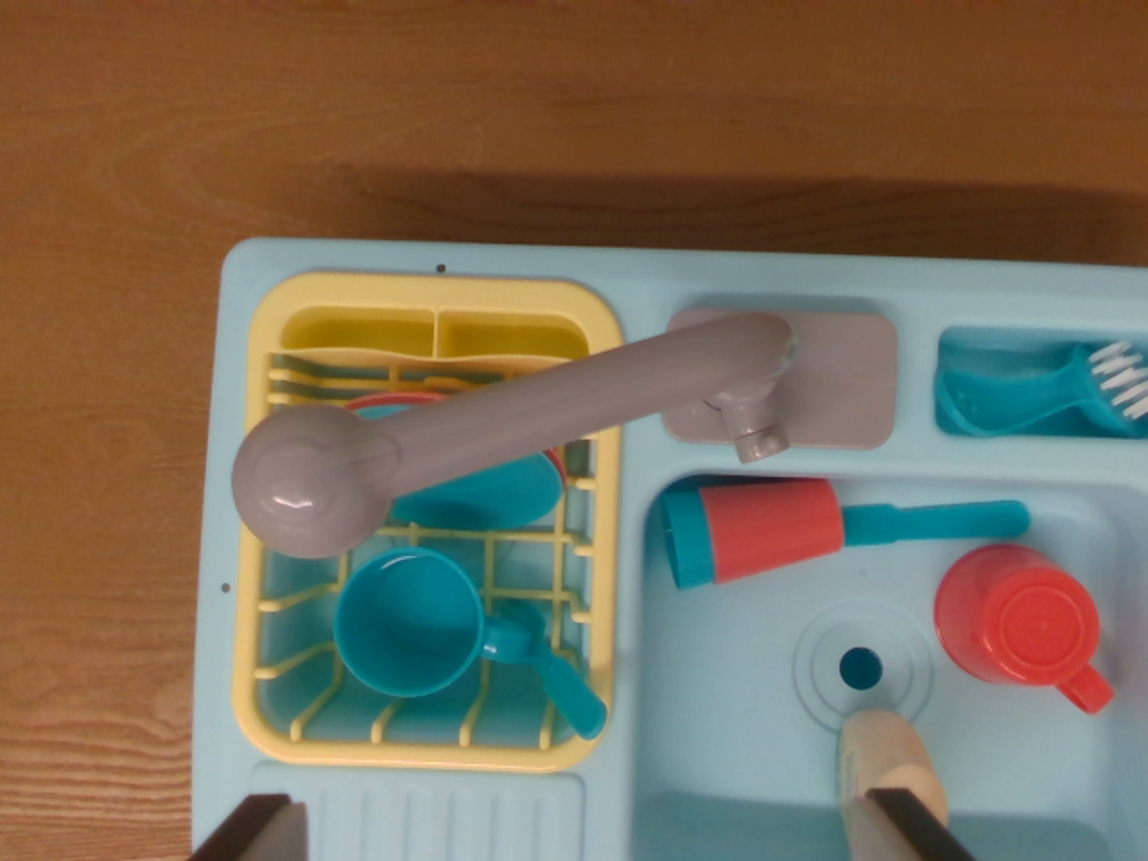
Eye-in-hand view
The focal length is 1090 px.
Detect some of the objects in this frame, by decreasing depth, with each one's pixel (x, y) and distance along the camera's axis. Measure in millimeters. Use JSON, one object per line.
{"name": "light blue toy sink", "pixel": [720, 741], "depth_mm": 472}
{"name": "teal toy saucepan", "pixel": [409, 623], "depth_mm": 464}
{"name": "yellow dish rack", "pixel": [334, 338], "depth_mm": 439}
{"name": "red toy cup", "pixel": [754, 528], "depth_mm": 436}
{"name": "red toy cup", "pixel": [1005, 614], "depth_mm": 425}
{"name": "beige cylindrical object", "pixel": [878, 748], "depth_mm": 422}
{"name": "teal toy brush", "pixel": [1109, 384], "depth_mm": 415}
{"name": "teal toy brush", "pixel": [564, 684], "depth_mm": 404}
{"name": "gray toy faucet", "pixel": [309, 481], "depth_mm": 219}

